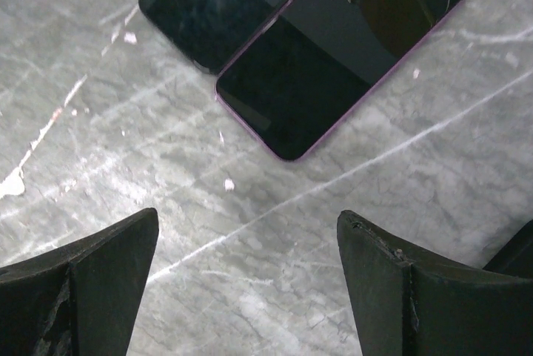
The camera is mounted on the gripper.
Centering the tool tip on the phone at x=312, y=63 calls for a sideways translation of 36 mm right.
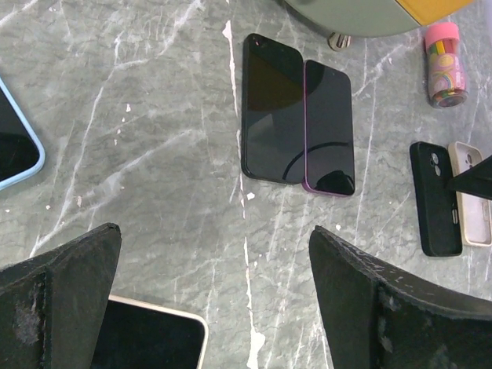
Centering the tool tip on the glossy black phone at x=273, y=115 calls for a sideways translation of 49 mm right.
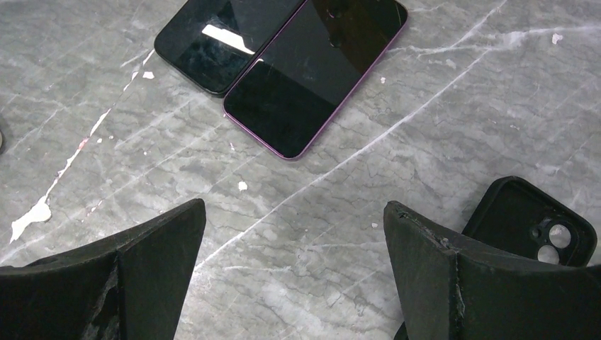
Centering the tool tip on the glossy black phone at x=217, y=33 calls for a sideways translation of 61 mm left.
